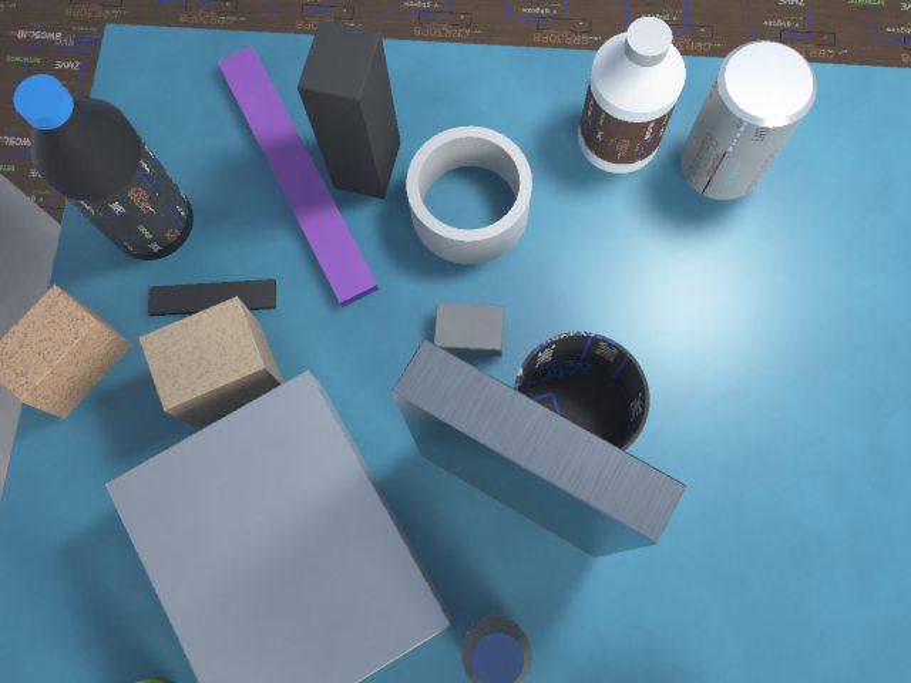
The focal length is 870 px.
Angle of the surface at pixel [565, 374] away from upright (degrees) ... 90
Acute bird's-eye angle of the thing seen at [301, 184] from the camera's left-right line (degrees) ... 63
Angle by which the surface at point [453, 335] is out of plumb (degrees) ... 90
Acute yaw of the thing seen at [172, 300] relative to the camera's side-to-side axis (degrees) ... 3
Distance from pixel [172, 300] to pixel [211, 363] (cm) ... 10.3
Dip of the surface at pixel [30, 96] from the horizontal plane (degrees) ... 0
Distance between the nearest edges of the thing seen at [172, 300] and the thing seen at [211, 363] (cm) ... 1.1
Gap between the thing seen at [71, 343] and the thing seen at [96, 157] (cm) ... 5.1
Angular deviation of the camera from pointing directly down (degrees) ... 16
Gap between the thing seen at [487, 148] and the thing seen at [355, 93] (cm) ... 2.2
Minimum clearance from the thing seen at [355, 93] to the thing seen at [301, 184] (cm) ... 0.6
